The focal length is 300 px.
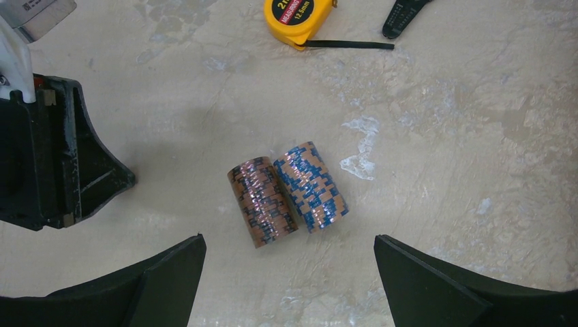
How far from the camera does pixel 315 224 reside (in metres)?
0.233

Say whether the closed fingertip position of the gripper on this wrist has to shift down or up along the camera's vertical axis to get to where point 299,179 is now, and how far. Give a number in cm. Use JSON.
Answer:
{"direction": "up", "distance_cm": 2.6}

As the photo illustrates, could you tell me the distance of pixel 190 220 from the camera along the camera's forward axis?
0.281 m

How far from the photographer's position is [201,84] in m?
0.298

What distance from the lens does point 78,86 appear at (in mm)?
193

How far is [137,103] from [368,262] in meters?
0.275

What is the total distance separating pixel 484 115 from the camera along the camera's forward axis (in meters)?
0.265

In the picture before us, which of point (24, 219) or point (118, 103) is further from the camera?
point (118, 103)

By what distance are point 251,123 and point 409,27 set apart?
6.99 inches

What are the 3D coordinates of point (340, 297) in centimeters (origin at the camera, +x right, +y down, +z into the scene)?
(4.1, 11.4, 25.9)

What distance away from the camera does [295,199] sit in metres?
0.241

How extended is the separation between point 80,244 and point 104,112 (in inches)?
5.34

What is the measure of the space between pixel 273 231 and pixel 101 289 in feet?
0.536

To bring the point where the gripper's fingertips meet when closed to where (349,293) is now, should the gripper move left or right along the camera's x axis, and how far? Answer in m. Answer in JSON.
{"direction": "right", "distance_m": 0.051}

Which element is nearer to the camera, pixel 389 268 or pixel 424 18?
pixel 389 268

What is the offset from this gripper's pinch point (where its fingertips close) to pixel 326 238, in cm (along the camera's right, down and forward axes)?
(3.1, 2.8, 12.0)

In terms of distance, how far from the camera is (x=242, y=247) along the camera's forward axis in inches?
10.76

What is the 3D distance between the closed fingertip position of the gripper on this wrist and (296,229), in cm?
9.8

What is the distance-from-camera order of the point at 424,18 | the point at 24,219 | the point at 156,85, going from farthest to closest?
the point at 156,85
the point at 424,18
the point at 24,219

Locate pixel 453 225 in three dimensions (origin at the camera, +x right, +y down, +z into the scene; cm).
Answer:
(13.9, 5.1, 25.6)

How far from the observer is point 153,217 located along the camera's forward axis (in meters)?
0.286

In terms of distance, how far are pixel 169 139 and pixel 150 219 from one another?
0.080m

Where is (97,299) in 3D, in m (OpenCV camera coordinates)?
(-0.044, 0.029, 0.065)

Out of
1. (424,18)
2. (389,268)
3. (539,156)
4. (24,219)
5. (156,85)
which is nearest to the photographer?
(389,268)

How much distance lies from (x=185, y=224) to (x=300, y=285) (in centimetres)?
12.2

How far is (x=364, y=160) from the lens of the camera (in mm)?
271

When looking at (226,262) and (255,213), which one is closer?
(255,213)
